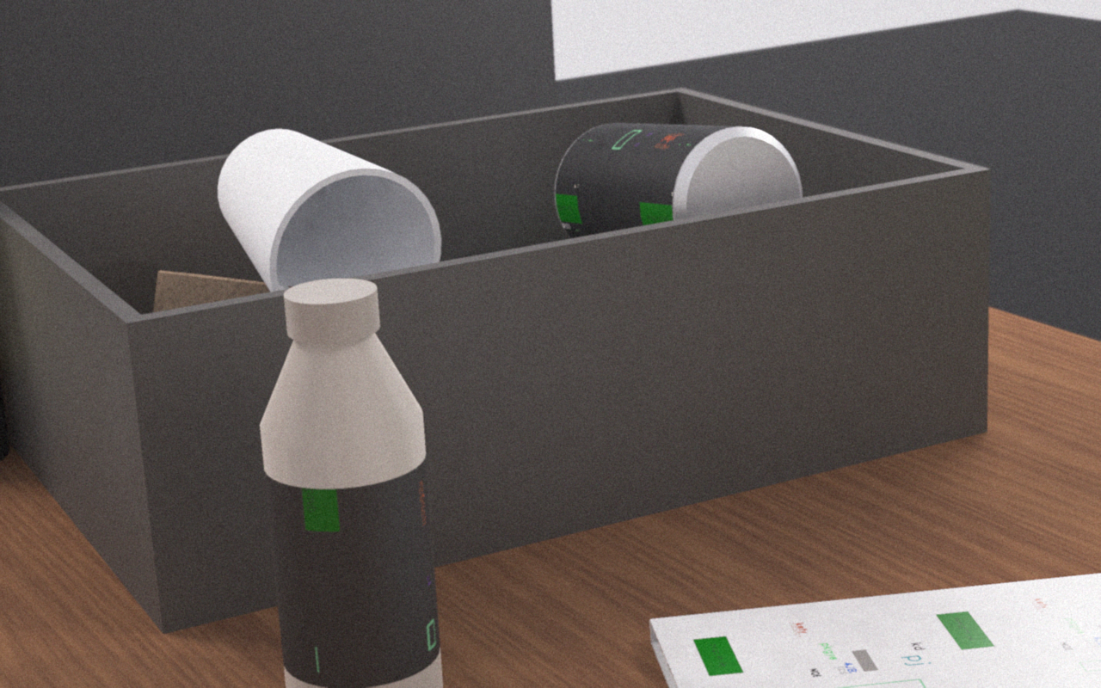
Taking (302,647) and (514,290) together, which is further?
(514,290)

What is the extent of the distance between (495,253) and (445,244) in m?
0.27

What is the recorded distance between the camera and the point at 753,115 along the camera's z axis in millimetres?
1034

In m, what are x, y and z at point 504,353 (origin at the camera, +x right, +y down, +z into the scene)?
(-0.018, 0.004, 0.797)

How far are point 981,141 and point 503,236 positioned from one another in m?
4.10

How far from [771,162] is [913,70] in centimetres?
520.7

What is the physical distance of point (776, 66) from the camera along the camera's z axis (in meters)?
6.16

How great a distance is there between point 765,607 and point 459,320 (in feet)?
0.53

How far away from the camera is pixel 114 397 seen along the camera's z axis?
2.498 ft

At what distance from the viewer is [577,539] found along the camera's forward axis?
82.6cm

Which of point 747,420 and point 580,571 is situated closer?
point 580,571

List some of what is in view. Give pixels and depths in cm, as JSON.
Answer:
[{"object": "cup", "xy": [329, 219], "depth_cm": 93.2}, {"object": "can", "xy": [667, 175], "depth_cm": 89.1}]

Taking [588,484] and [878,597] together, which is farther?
[588,484]

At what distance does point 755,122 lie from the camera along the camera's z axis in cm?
103.3

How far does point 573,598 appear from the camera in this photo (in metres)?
0.77

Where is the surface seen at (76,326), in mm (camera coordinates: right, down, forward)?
(-183, -7, 797)

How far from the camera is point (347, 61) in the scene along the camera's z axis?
139.3cm

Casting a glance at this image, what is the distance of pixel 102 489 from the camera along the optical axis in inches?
31.83
